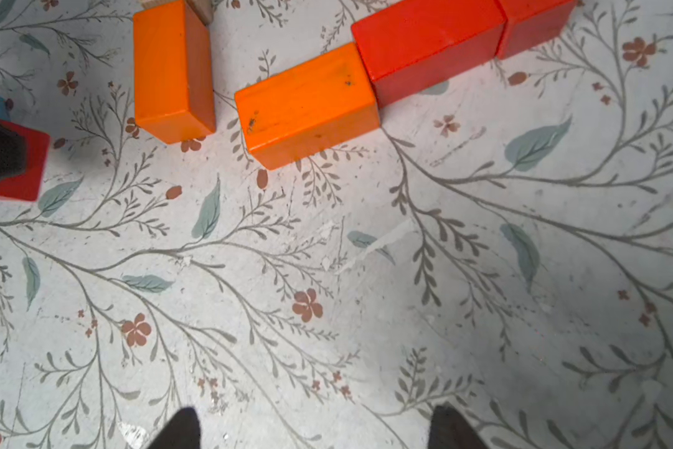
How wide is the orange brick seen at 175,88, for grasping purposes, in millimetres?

I'd say 37 millimetres.

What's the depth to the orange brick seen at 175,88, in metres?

That's 0.200 metres.

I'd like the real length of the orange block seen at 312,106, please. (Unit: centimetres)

It measures roughly 5.9 centimetres.

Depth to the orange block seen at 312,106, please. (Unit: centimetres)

The camera is 18.2 centimetres from the orange block seen at 312,106.

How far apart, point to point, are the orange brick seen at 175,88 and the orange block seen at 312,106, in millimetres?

I get 69 millimetres.

